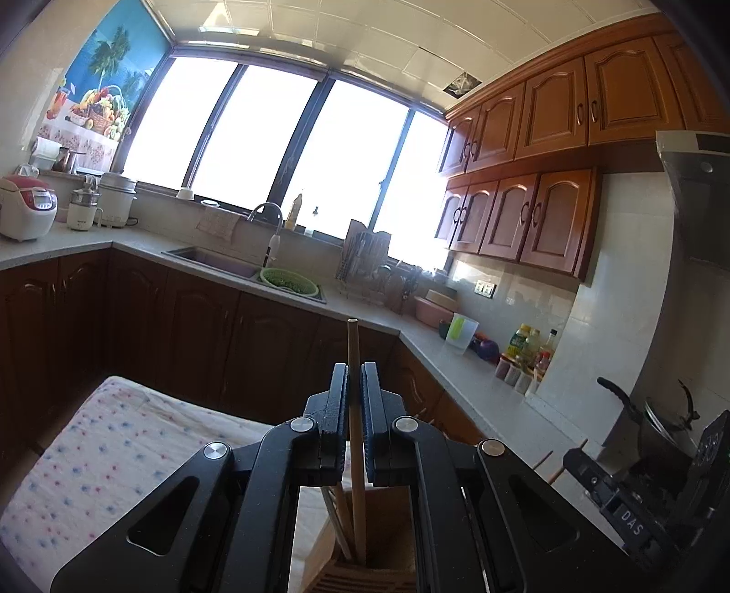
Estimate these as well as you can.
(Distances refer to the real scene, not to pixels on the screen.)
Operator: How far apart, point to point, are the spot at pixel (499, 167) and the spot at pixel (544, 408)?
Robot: 1.05 m
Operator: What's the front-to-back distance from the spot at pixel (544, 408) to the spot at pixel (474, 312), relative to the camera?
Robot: 0.89 m
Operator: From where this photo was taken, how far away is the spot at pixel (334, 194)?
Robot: 1.78 m
